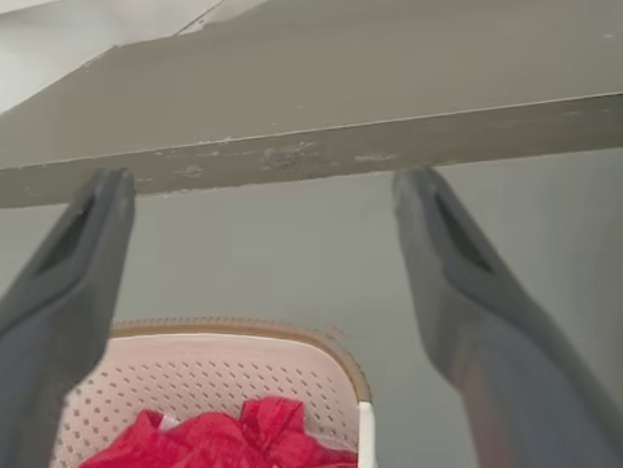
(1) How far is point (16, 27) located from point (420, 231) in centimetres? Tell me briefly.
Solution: Roughly 89.6 centimeters.
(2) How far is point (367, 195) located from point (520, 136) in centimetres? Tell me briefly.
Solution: Roughly 16.5 centimeters.
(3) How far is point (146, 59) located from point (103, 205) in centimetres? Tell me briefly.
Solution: Roughly 84.7 centimeters.
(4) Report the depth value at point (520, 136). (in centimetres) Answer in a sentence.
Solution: The depth is 67.9 centimeters.
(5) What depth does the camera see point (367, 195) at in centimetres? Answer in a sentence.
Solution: The camera is 71.5 centimeters from point (367, 195).
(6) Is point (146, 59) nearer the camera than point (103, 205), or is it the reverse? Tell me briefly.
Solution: Point (103, 205), I think.
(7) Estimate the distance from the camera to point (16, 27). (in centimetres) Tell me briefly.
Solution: Close to 83.9 centimeters.
